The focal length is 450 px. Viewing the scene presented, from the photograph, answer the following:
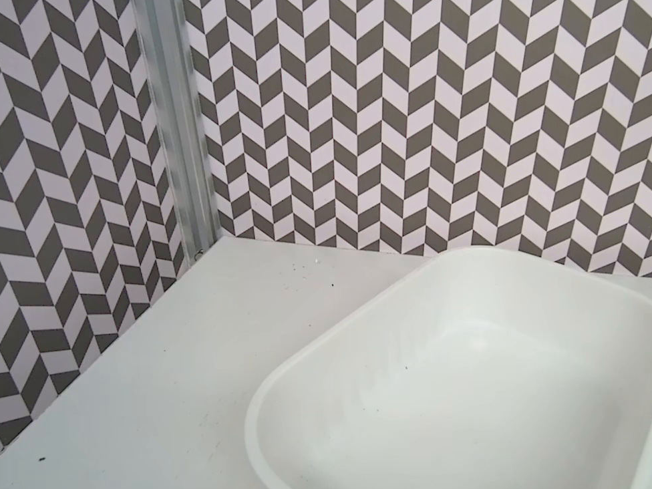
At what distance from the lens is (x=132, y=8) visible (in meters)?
0.43

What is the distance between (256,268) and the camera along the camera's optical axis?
1.548ft

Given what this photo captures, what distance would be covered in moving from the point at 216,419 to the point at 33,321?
163 mm

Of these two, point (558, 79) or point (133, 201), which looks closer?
point (558, 79)

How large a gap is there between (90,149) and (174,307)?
143mm

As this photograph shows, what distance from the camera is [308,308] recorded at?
40.2 centimetres

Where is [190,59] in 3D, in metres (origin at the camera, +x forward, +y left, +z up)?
(0.471, 0.133, 0.172)

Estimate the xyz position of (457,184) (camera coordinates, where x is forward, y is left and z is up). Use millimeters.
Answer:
(455, -137, 56)

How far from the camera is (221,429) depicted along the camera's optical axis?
286 millimetres

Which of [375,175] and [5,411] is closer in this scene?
[5,411]

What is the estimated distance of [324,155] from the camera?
47.8 cm

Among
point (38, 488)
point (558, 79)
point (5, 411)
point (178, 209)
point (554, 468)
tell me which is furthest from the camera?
point (178, 209)

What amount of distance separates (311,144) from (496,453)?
1.074 feet

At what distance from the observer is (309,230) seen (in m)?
0.52

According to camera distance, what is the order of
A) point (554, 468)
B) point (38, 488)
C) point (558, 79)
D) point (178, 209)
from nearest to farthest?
1. point (554, 468)
2. point (38, 488)
3. point (558, 79)
4. point (178, 209)

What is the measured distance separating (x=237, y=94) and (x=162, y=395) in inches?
11.44

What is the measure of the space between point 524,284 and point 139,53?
0.40 m

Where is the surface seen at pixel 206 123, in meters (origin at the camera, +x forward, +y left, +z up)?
(0.497, 0.124, 0.119)

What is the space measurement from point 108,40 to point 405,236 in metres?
0.33

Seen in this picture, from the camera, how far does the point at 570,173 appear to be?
424mm

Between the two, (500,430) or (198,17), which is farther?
(198,17)

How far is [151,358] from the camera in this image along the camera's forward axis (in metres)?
0.36

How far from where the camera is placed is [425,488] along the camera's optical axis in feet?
0.78
